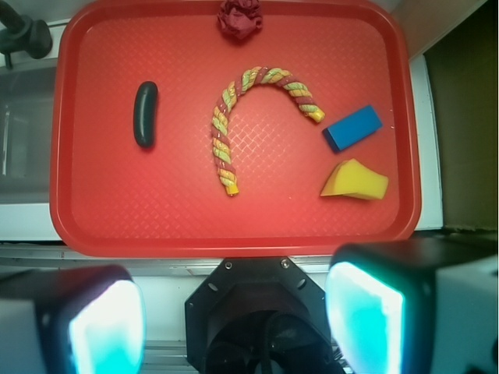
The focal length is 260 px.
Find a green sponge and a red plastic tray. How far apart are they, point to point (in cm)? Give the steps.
Green sponge: at (355, 181), depth: about 27.0 cm
Red plastic tray: at (79, 226), depth: about 28.4 cm
Difference in the image plane: about 30.8 cm
Depth difference = 28.4 - 27.0 = 1.4 cm
Straight-line distance = sqrt(difference in the image plane^2 + depth difference^2) = sqrt(30.8^2 + 1.4^2) = 30.8 cm
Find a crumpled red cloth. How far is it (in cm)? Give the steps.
Location: (239, 19)
Edge pixels: (219, 20), (262, 20)
Apparent span = 262 - 219 = 43 px
Physical span: about 4.8 cm
Distance from the camera = focal length * physical span / apparent span = 260 * 4.8 / 43 = 29.0 cm
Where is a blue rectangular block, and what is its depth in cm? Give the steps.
Location: (352, 128)
Edge pixels: (346, 117), (359, 141)
Apparent span = sqrt((359 - 346)^2 + (141 - 117)^2) = 27 px
Physical span: about 3.1 cm
Distance from the camera = focal length * physical span / apparent span = 260 * 3.1 / 27 = 29.9 cm
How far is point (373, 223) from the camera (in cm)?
29.1
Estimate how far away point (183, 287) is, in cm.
28.3
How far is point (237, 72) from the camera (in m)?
0.30
